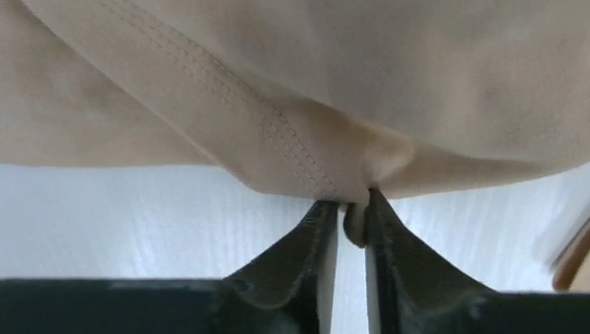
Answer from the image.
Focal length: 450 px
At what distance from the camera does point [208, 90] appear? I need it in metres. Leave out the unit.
0.114
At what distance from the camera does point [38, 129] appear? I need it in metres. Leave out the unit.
0.126
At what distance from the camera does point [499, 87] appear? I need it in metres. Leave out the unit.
0.105
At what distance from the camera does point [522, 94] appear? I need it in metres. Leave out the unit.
0.106
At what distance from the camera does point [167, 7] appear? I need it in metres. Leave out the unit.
0.098
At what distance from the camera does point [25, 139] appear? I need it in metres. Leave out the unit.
0.129
